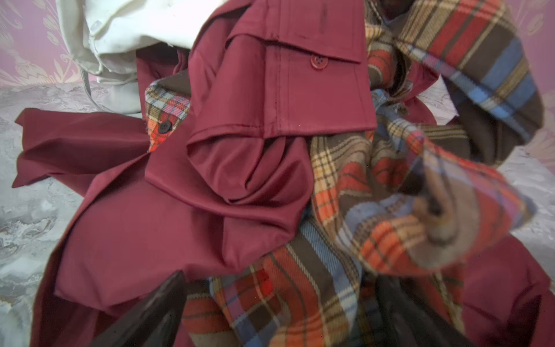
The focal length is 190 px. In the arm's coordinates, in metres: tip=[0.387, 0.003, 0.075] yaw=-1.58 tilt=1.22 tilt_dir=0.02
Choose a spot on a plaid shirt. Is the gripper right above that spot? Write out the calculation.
Plaid shirt: at (365, 235)
Where the gripper would land: (277, 283)
Error right in the picture ≈ 0.033 m
Error up in the picture ≈ 0.001 m
Picture right, in the arm's axes = (cos(yaw), sin(yaw)) = (cos(-1.58), sin(-1.58)) = (-0.009, -1.000)
Picture up, in the arm's axes = (-sin(yaw), cos(yaw)) = (1.000, -0.009)
Move = error right * picture right + error up * picture up = 0.033 * (-0.009, -1.000) + 0.001 * (1.000, -0.009) = (0.001, -0.033) m
Goal = tip + move = (0.387, 0.003) + (0.001, -0.033) = (0.388, -0.030) m
Distance to move = sqrt(0.001^2 + (-0.033)^2) = 0.033 m
Lined up (within 0.02 m)? 0.033 >= 0.02, so no
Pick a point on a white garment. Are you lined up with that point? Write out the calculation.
White garment: at (107, 28)
Where the gripper would land: (277, 283)
Error right in the picture ≈ -0.149 m
Error up in the picture ≈ 0.181 m
Picture right, in the arm's axes = (cos(yaw), sin(yaw)) = (cos(-1.58), sin(-1.58)) = (-0.009, -1.000)
Picture up, in the arm's axes = (-sin(yaw), cos(yaw)) = (1.000, -0.009)
Move = error right * picture right + error up * picture up = -0.149 * (-0.009, -1.000) + 0.181 * (1.000, -0.009) = (0.182, 0.147) m
Goal = tip + move = (0.387, 0.003) + (0.182, 0.147) = (0.569, 0.150) m
Distance to move = sqrt(0.182^2 + 0.147^2) = 0.234 m
Lined up (within 0.02 m)? 0.234 >= 0.02, so no
